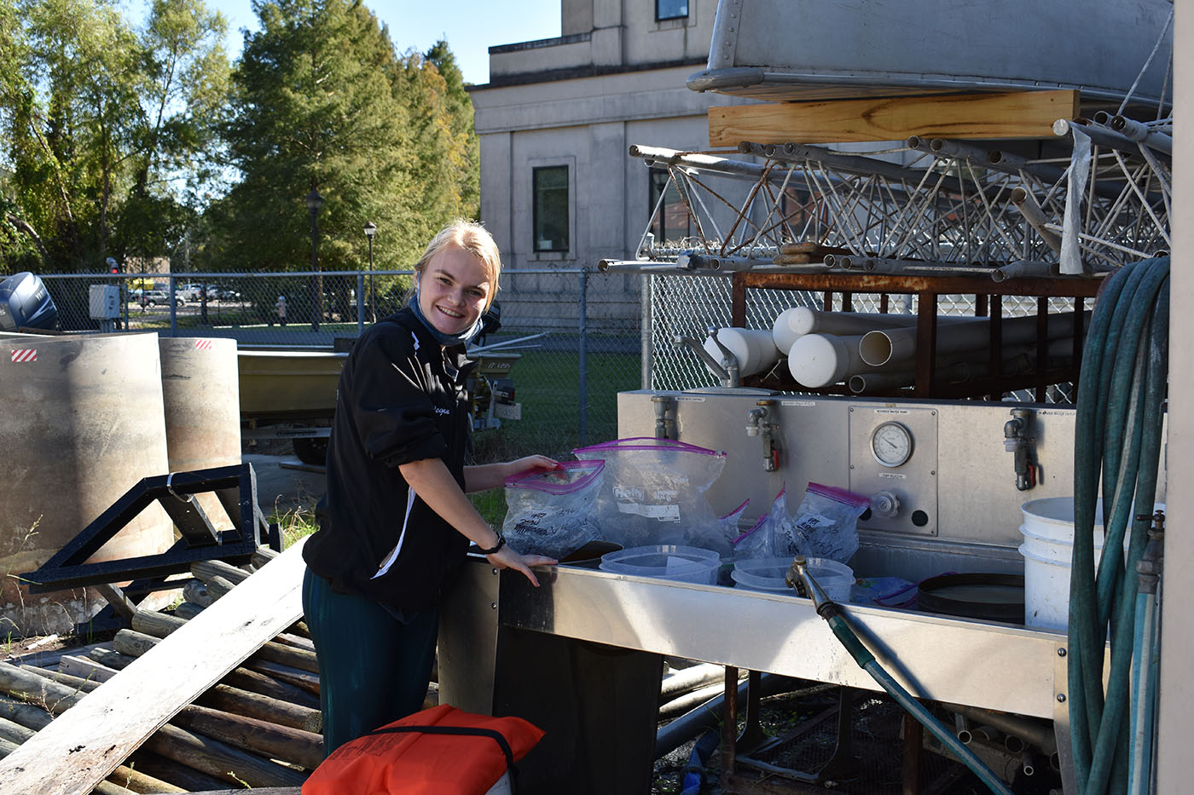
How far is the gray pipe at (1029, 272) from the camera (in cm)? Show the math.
Edge pixels: (991, 273), (1058, 267)
Actual span ~ 20.6 cm
Span in the image = sqrt((1058 - 991)**2 + (273 - 267)**2) = 67 px
Focal length ~ 1060 px
Distance from the camera = focal length * actual span / span in the image = 1060 * 20.6 / 67 = 325.9 cm
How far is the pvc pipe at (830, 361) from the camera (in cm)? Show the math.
Edge pixels: (788, 368), (872, 368)
Actual span ~ 25.7 cm
Span in the image = 872 - 788 = 84 px
Distance from the camera = focal length * actual span / span in the image = 1060 * 25.7 / 84 = 324.3 cm
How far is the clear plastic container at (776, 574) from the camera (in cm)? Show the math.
Edge pixels: (734, 566), (854, 583)
Actual span ~ 30.1 cm
Span in the image = sqrt((854 - 734)**2 + (583 - 566)**2) = 121 px
Distance from the camera = focal length * actual span / span in the image = 1060 * 30.1 / 121 = 263.7 cm
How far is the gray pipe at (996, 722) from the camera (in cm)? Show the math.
Edge pixels: (944, 703), (1053, 753)
Actual span ~ 29.3 cm
Span in the image = sqrt((1053 - 944)**2 + (753 - 703)**2) = 120 px
Distance from the camera = focal length * actual span / span in the image = 1060 * 29.3 / 120 = 258.8 cm
